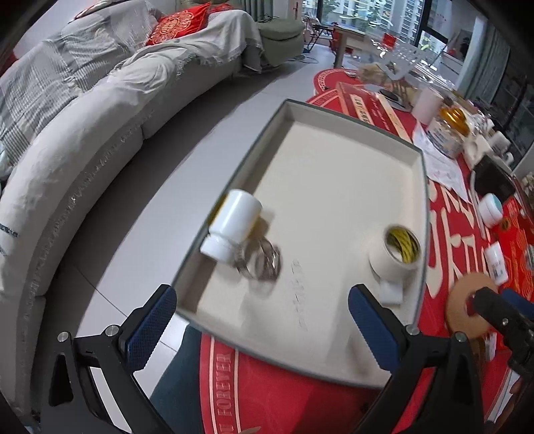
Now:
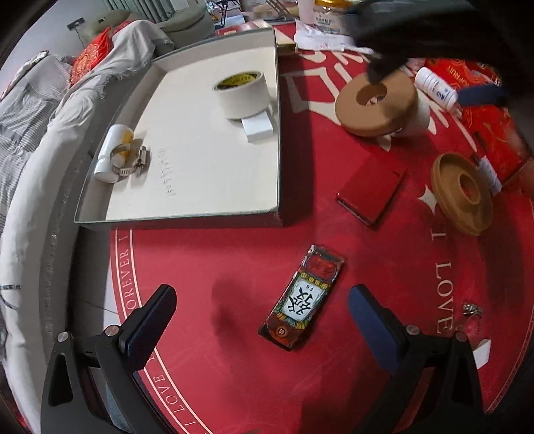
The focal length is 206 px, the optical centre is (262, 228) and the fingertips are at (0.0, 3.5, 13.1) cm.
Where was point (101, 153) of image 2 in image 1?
[217, 228]
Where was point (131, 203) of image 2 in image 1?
[247, 310]
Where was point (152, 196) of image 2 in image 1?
[278, 318]
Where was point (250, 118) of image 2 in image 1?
[390, 283]
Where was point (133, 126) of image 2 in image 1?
[251, 187]
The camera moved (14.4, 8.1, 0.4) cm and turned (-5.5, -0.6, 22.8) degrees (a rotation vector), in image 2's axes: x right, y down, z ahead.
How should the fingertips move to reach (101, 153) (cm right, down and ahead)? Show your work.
Match in image 1: (217, 228)
Lens distortion: too large to triangulate
Depth ≈ 16.2 cm
Right of the camera ≈ -17.4 cm
Down from the camera ≈ -8.1 cm
Offset = (right, down, depth) − fingertips = (-17.4, -8.1, 16.2) − (0.0, 3.5, 13.1) = (-17.4, -11.6, 3.1) cm
Is that point where the fingertips would close? no
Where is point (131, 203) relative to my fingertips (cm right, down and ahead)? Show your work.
Match in image 1: (247, 310)
Lens distortion: too large to triangulate
Depth ≈ 17.3 cm
Right of the camera ≈ -12.9 cm
Down from the camera ≈ -2.5 cm
Offset = (right, down, depth) − fingertips = (-12.9, -2.5, 17.3) − (0.0, 3.5, 13.1) = (-12.9, -6.0, 4.2) cm
Is that point where the fingertips would close? no
